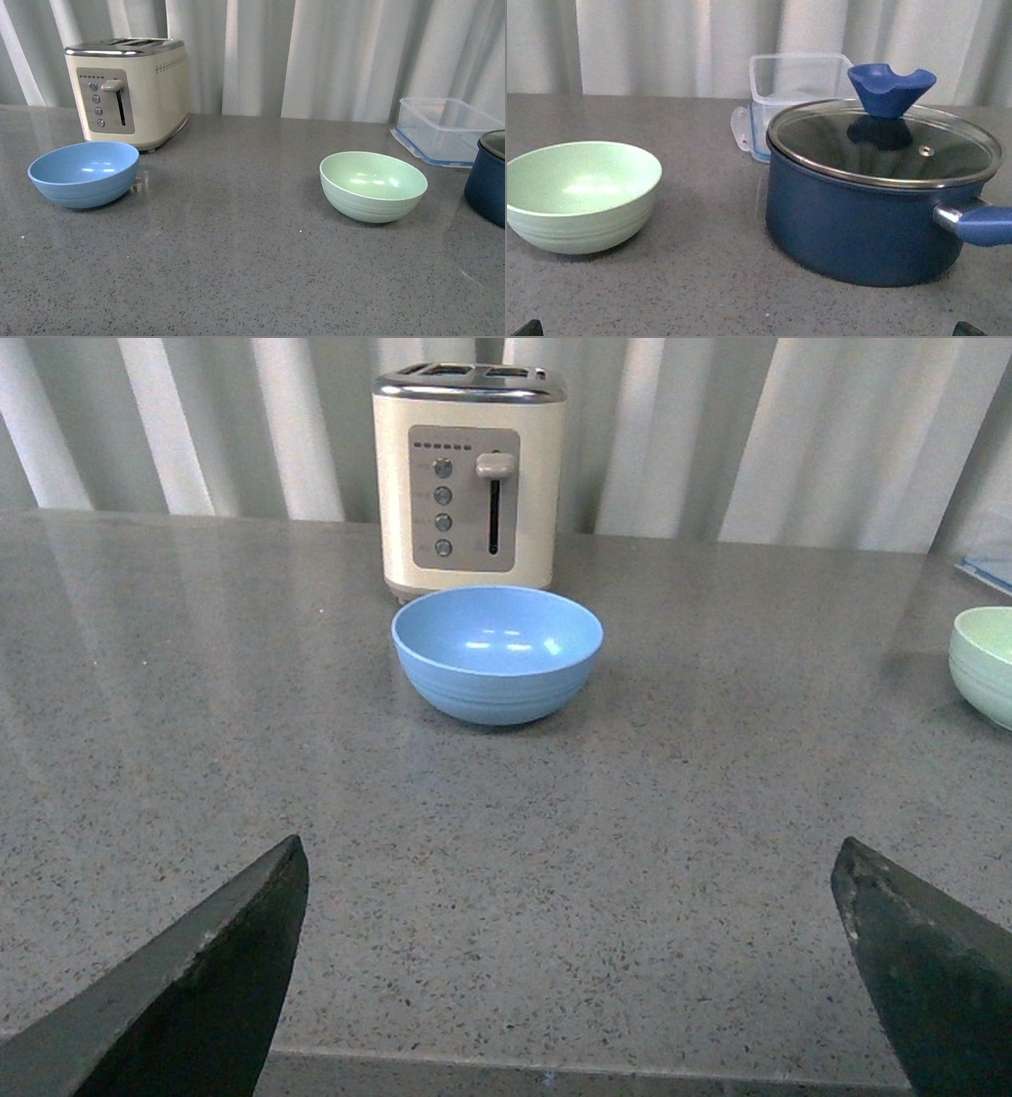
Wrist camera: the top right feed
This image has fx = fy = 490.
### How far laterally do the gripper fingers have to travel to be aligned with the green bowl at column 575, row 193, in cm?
12.1cm left to line up with the green bowl at column 575, row 193.

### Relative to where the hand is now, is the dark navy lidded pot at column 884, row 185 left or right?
Looks like right.

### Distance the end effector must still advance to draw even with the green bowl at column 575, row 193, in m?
That'd be 0.330m.

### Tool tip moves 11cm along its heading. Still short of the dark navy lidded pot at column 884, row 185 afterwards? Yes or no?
Yes

